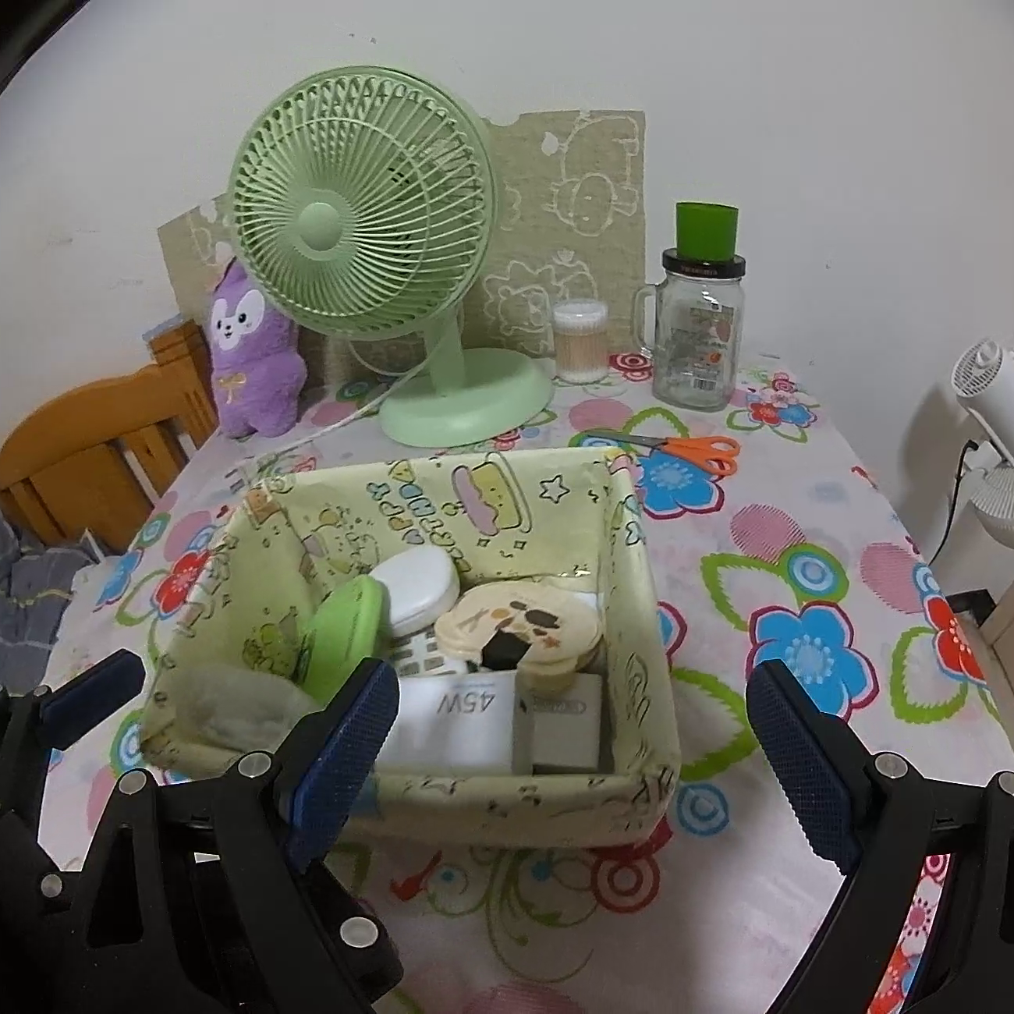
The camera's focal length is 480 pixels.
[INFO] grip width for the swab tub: 5.3 cm
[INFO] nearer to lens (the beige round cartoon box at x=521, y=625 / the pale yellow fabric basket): the pale yellow fabric basket
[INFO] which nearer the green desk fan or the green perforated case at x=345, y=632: the green perforated case
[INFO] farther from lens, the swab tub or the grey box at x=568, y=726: the swab tub
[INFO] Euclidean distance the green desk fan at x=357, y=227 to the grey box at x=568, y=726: 30.6 cm
